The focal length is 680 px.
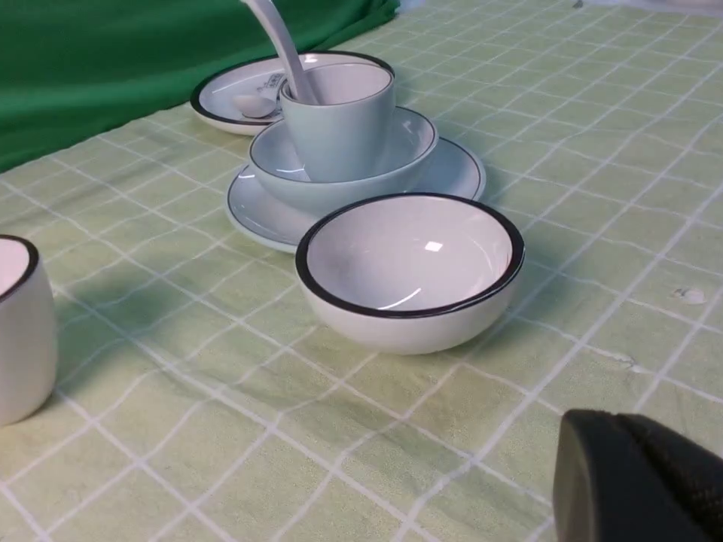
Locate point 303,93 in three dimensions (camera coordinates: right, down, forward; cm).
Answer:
(-3.8, -11.7, 45.0)

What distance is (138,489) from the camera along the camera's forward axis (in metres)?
0.297

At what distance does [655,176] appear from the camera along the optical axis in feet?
1.592

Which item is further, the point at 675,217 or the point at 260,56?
the point at 260,56

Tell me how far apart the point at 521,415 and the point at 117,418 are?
7.66 inches

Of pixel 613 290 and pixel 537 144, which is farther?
pixel 537 144

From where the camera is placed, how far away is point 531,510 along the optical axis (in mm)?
272

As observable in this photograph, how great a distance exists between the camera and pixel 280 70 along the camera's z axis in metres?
0.710

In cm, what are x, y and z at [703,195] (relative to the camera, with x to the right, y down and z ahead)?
(22.8, -5.1, 45.9)

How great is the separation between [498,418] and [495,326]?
0.216 ft

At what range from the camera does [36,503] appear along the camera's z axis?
0.970ft

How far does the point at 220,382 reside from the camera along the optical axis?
0.347m

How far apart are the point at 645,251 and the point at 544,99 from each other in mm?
248

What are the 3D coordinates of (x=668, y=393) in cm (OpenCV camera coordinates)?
(14.3, 5.7, 31.8)

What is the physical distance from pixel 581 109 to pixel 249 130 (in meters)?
0.285

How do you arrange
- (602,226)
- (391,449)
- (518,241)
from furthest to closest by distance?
(602,226)
(518,241)
(391,449)

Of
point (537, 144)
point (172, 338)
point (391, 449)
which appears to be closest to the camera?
point (391, 449)

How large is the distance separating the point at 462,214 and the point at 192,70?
0.431m

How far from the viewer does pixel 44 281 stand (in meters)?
0.322

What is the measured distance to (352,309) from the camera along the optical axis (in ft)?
0.995

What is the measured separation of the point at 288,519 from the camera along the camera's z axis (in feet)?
0.910

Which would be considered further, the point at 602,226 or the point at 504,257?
the point at 602,226

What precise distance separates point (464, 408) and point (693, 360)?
0.116 m
